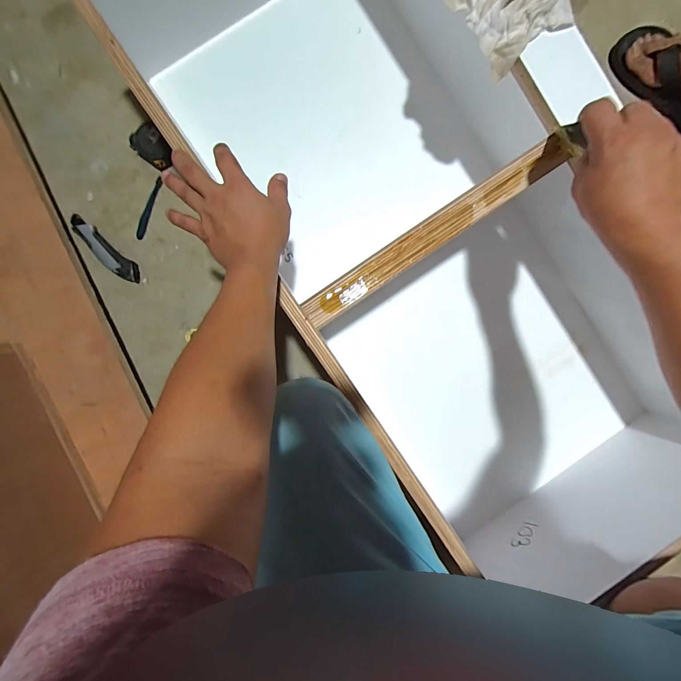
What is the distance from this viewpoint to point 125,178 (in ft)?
1.950

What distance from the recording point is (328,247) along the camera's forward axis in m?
0.623

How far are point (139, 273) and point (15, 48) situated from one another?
45.2 cm

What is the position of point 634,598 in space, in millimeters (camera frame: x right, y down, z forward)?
(363, 319, 400)

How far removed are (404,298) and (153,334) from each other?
0.471m

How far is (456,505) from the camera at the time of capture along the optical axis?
614 millimetres

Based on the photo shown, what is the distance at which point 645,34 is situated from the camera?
0.617m

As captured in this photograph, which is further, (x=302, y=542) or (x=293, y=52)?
(x=293, y=52)

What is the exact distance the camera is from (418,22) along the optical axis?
1.925 ft

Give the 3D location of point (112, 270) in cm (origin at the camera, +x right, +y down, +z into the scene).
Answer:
(-41.9, -12.9, 59.6)

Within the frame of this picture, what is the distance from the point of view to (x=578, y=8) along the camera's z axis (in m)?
0.659

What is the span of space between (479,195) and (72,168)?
2.240ft

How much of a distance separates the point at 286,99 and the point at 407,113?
0.740ft

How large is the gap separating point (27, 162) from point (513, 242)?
0.885 meters

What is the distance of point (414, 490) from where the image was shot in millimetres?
407

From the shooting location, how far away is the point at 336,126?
0.603 meters

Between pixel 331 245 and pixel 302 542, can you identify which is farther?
pixel 331 245

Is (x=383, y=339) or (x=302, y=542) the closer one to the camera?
(x=302, y=542)

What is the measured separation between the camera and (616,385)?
0.639 meters

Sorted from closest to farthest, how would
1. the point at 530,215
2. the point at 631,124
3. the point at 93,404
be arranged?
the point at 631,124 < the point at 93,404 < the point at 530,215

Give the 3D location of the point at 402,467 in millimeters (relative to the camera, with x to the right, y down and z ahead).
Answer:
(77, 159, 407)

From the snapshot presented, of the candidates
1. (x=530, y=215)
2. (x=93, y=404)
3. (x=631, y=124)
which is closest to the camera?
(x=631, y=124)

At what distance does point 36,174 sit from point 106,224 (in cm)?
13.1
